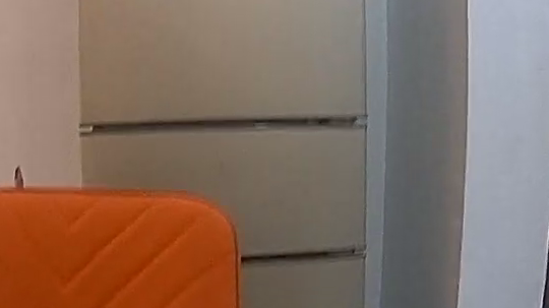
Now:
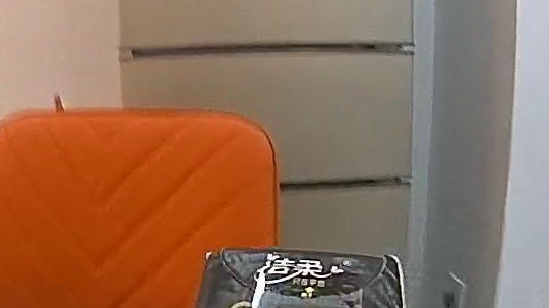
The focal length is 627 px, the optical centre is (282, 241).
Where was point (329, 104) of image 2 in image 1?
[285, 178]
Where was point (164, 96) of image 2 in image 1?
[124, 171]
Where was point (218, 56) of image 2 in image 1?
[176, 132]
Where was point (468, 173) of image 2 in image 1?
[421, 241]
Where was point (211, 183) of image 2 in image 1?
[176, 263]
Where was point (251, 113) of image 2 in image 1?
[209, 188]
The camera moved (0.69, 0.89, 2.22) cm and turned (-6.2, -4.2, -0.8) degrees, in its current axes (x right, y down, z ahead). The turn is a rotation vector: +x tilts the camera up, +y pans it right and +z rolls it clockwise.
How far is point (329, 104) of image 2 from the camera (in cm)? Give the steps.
In image 1: (285, 178)
Lens distortion: small
With the camera's turn undone = (285, 178) rotated by (6.2, 4.2, 0.8) degrees = (333, 108)
Parallax in x = 333 - 329 = 4 px, too small to triangulate
Depth by eye ≈ 109.1 cm
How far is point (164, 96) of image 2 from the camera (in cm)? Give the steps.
In image 1: (124, 171)
Lens distortion: small
With the camera's turn undone = (124, 171) rotated by (6.2, 4.2, 0.8) degrees = (171, 101)
Parallax in x = 171 - 164 = 7 px, too small to triangulate
Depth by eye ≈ 104.6 cm
